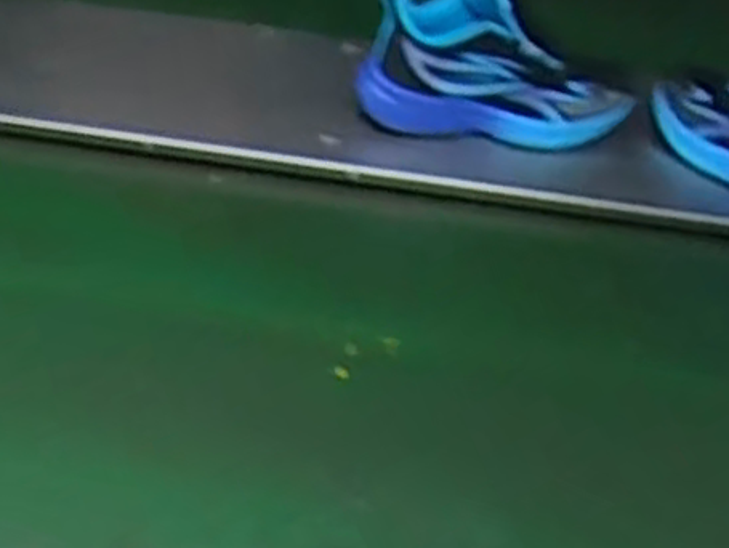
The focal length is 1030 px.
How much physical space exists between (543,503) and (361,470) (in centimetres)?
12.1

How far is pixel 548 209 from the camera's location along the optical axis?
988mm

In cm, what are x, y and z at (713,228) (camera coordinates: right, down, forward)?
(31.7, -4.1, 97.5)

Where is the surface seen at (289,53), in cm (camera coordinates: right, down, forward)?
(-7.7, -22.1, 104.4)

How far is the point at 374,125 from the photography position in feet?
3.133

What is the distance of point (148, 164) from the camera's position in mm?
875

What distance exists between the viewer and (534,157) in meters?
0.978

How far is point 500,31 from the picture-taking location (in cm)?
89.7

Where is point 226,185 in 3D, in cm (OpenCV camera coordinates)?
(-11.7, -7.5, 86.5)

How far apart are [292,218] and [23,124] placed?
10.33 inches

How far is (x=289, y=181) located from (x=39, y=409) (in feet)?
1.001

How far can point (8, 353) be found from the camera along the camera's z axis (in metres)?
0.722

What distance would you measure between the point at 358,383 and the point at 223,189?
22.4 cm

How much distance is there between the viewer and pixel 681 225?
0.986m

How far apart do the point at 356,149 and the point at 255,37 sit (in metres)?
0.169

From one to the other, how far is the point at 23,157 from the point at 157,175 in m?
0.117

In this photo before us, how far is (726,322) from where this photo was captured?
100.2cm

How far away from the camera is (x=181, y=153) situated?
89.3 cm
